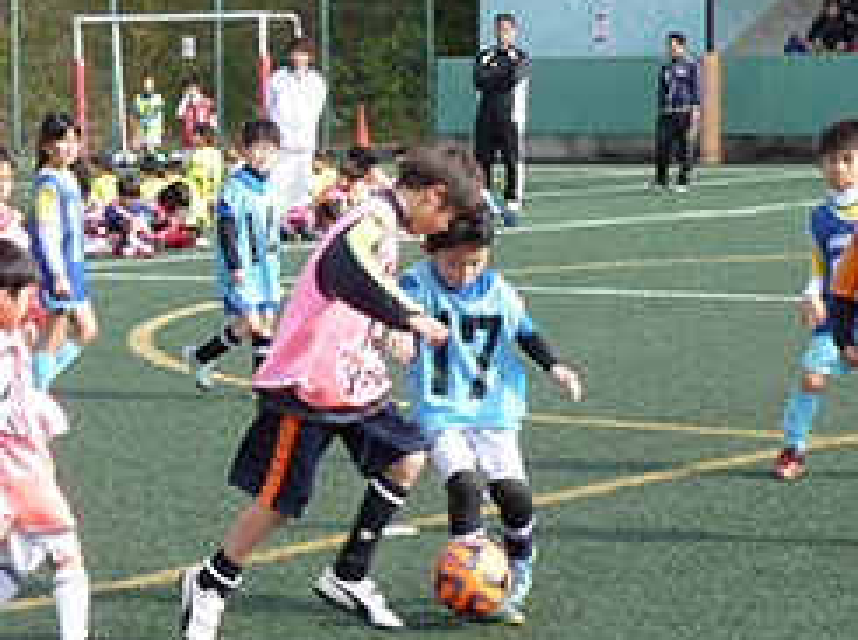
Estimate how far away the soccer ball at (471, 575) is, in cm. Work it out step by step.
Endpoints: (470, 538), (470, 620)
Physical size ≈ 25.3 cm
Size in the image = 620 - 538 = 82 px
Focal length ≈ 2840 px
Depth = focal length · physical size / size in the image = 2840 · 25.3 / 82 = 876.2 cm
